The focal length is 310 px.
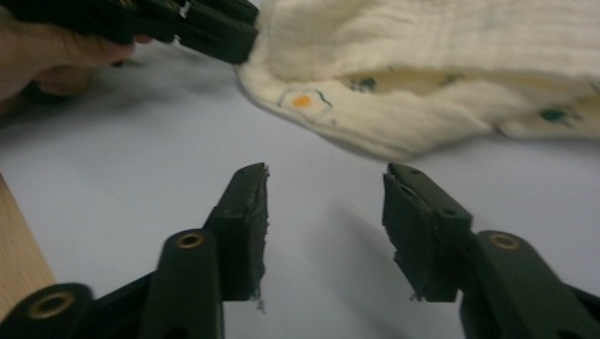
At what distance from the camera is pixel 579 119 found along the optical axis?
0.136m

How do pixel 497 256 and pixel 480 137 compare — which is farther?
pixel 480 137

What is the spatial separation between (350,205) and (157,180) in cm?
10.0

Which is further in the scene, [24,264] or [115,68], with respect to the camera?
[115,68]

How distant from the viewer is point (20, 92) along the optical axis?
0.654 feet

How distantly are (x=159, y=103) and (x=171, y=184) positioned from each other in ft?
0.219

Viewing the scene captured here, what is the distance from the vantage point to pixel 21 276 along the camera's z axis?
0.145m

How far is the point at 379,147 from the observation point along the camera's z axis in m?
0.145

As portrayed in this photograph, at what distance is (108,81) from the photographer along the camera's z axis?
216mm

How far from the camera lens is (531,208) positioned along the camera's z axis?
11.9cm

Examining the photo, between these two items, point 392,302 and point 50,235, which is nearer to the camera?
point 392,302

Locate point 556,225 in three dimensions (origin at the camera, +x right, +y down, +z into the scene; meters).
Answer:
(0.097, 0.021, 0.114)

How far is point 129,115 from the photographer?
0.631 feet

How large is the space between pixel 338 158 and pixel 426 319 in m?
0.075

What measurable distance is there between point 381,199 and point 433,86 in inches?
2.77

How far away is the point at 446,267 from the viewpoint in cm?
7.2

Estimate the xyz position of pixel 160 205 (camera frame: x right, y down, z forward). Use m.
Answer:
(-0.068, 0.017, 0.150)

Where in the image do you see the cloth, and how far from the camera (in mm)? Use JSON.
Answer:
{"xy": [439, 78], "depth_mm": 158}
